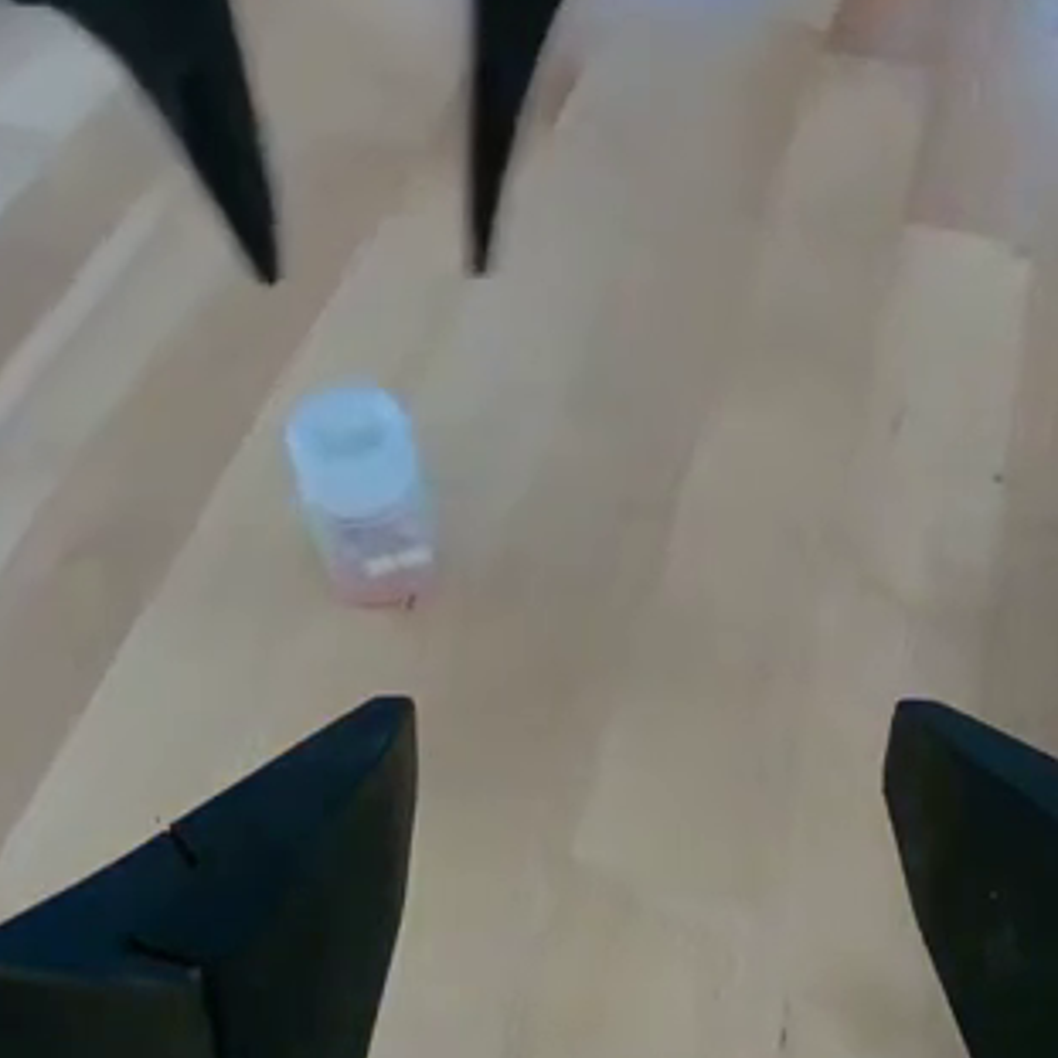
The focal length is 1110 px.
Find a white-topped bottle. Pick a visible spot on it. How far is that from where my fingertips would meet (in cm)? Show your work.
Where the fingertips would meet: at (653, 768), depth: about 11.0 cm
White-topped bottle: at (348, 433), depth: about 28.6 cm
Forward = object depth - fingertip depth = 28.6 - 11.0 = 17.6 cm
Right of the fingertips: about -6.3 cm
Down from the fingertips: about -5.6 cm
Distance = sqrt(forward^2 + right^2 + down^2) = sqrt(17.6^2 + (-6.3)^2 + (-5.6)^2) = 19.5 cm
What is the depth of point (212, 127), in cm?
23.5
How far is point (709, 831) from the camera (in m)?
0.285
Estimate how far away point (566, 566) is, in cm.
33.0
